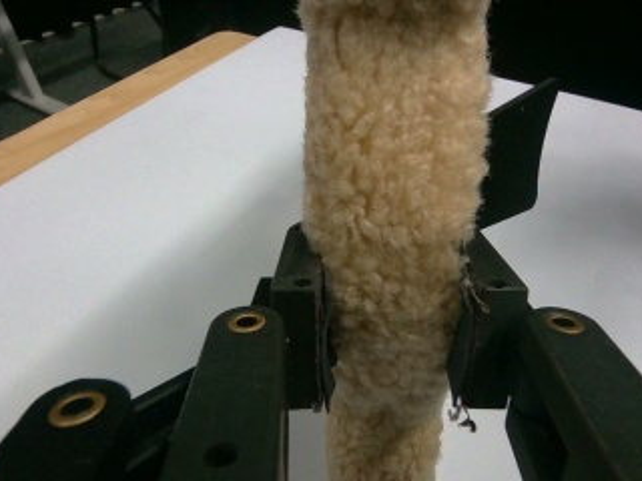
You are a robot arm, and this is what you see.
How much farther from the viewer is the surface at column 147, row 207 than the surface at column 267, row 381?
(a) 3.5 inches (b) 6.2 inches (c) 11.0 inches
Answer: (c)
need distance the surface at column 3, row 33 to the surface at column 380, row 63
(a) 52.2 inches (b) 34.6 inches (c) 118.9 inches (d) 78.8 inches
Answer: (d)
I want to know how far the surface at column 11, row 279 is from the surface at column 147, row 207.
(a) 3.9 inches (b) 9.2 inches (c) 14.3 inches (d) 6.0 inches
Answer: (a)
Say the depth of the surface at column 119, row 41.
(a) 88.9 inches (b) 185.5 inches
Answer: (a)
Please estimate how far the surface at column 119, row 41 lies from the surface at column 115, row 323.
(a) 96.0 inches (b) 189.7 inches
Answer: (a)
what depth is the surface at column 11, row 279 at
(a) 11.3 inches (b) 22.8 inches
Answer: (a)
Need to know the nearer one: the surface at column 380, row 63 or the surface at column 115, row 323.
(a) the surface at column 115, row 323 (b) the surface at column 380, row 63
Answer: (b)
What is the depth value of the surface at column 3, row 33?
(a) 30.6 inches (b) 61.9 inches
Answer: (b)
